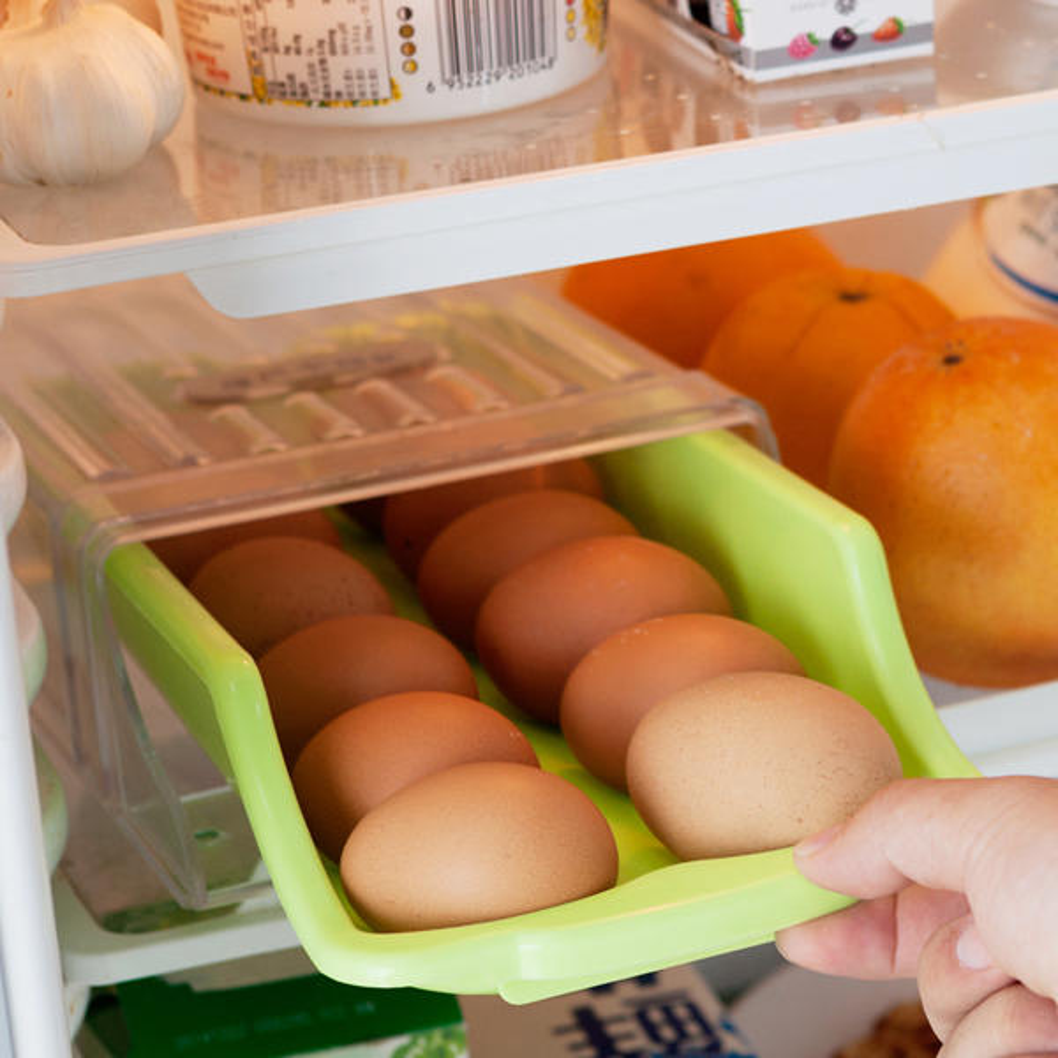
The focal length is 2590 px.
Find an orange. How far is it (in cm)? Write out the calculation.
Pixel: (686, 286)
Opposite edges: (570, 300), (831, 254)
Apparent span = √((831 − 570)² + (300 − 254)²) = 265 px
Real span ≈ 7.8 cm
Depth = focal length × real span / apparent span = 2590 × 7.8 / 265 = 76.2 cm
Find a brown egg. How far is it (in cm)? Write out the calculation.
Pixel: (475, 850)
Opposite edges: (341, 868), (609, 829)
Apparent span = √((609 − 341)² + (868 − 829)²) = 271 px
Real span ≈ 5.3 cm
Depth = focal length × real span / apparent span = 2590 × 5.3 / 271 = 50.7 cm
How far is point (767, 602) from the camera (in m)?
0.601
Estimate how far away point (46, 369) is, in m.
0.660
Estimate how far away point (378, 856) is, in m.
0.505
